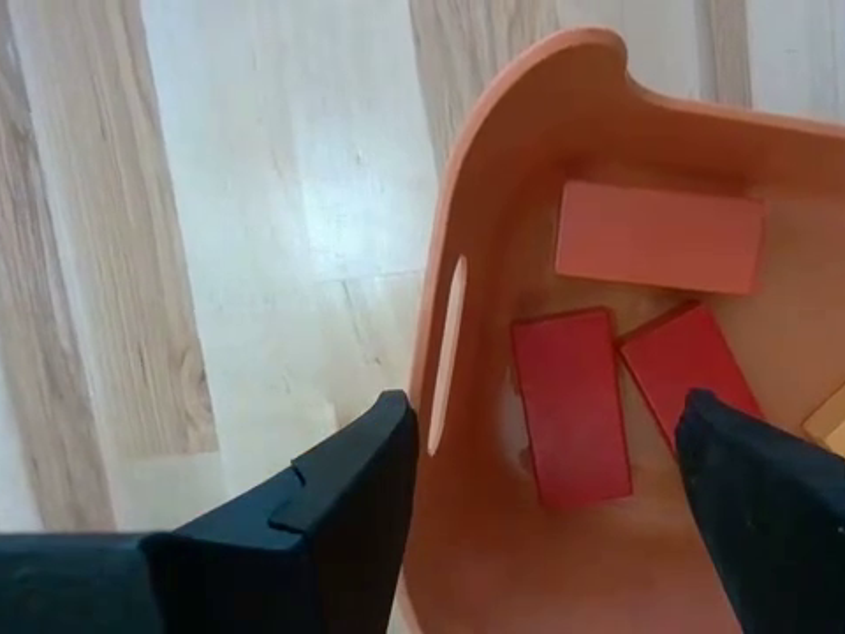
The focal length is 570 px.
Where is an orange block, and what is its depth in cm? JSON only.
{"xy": [641, 236], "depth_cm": 17.6}
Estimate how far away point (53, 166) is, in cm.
18.5
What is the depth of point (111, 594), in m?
0.04
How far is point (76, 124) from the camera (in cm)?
18.3
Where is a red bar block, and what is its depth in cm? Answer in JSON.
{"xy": [564, 344], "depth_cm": 18.5}
